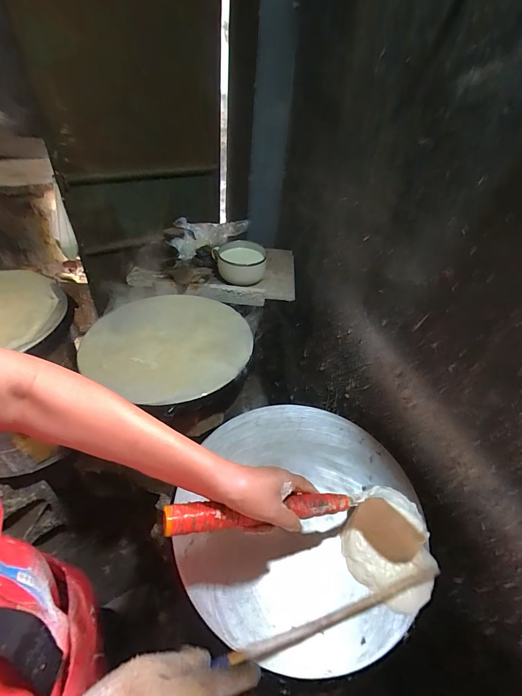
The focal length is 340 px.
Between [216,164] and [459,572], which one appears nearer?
[459,572]

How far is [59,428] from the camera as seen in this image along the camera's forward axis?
0.338 m

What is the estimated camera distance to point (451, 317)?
59.8 centimetres

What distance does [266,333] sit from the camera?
1.299 m

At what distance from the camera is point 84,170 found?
117.9 centimetres

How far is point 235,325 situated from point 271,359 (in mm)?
550

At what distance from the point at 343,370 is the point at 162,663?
78.8 cm

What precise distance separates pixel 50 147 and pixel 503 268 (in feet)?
4.475

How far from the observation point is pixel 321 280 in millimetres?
1014

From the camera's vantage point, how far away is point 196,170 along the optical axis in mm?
1340

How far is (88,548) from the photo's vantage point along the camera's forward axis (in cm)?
121.0

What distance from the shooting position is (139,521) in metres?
1.288

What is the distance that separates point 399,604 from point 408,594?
0.061ft

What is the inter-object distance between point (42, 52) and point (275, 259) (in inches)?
42.19

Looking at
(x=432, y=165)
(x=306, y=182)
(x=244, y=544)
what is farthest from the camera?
(x=306, y=182)

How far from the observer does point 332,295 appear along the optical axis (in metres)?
0.985

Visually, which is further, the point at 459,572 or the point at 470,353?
the point at 459,572

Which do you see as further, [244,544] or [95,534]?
[95,534]

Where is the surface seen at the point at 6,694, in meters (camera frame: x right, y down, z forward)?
(-0.218, 0.297, 0.292)

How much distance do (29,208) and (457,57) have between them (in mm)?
1681

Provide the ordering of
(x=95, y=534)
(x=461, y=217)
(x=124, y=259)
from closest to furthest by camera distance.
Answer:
1. (x=461, y=217)
2. (x=95, y=534)
3. (x=124, y=259)

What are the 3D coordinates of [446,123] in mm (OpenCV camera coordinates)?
(317, -384, 577)

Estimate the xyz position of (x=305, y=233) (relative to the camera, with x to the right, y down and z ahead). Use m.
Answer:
(0.157, -0.408, 1.204)
